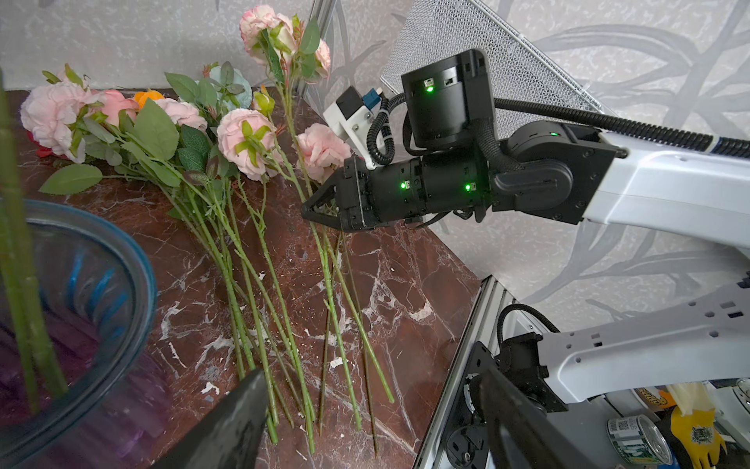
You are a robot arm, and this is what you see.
Suppose someone mistakenly exchanged the positions of the frilly pink bloom at (183, 114) and the pink flower at (326, 150). Would the frilly pink bloom at (183, 114) end up on the left or right of the pink flower at (326, 150) from this camera's view?
(A) left
(B) right
Answer: (B) right
Which border of the frame, left or right, lies nearest the frilly pink bloom at (183, 114)?
(A) right
(B) left
Answer: (B) left
